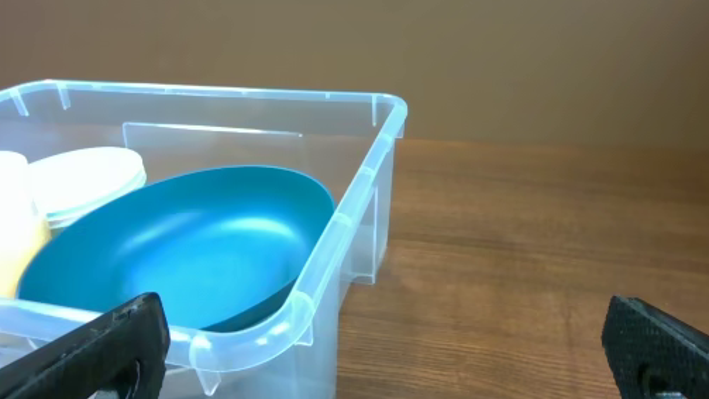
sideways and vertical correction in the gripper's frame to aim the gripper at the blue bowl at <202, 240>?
It's 16.5 centimeters left and 15.7 centimeters down in the gripper's frame.
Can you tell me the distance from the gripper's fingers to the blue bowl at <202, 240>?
33.3 centimeters in a straight line.
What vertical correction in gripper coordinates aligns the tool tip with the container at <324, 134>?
Shift 8.6 centimeters down.
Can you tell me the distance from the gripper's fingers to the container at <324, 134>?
32.4 centimeters in a straight line.
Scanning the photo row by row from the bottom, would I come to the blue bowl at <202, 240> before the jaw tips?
No.
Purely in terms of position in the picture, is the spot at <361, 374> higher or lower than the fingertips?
The spot at <361, 374> is lower in the picture.
